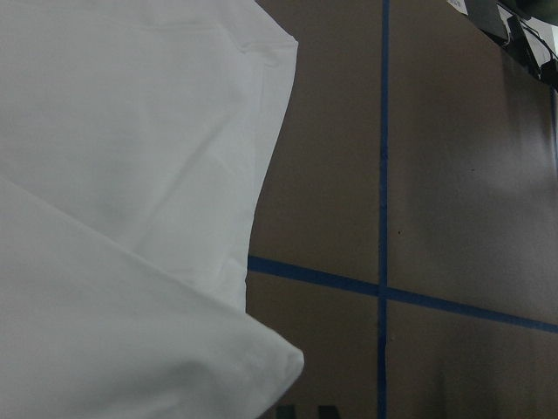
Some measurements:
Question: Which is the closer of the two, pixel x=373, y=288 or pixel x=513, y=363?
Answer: pixel x=373, y=288

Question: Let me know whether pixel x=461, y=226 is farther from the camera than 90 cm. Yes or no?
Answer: No

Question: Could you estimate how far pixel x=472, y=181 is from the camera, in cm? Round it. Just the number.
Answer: 47

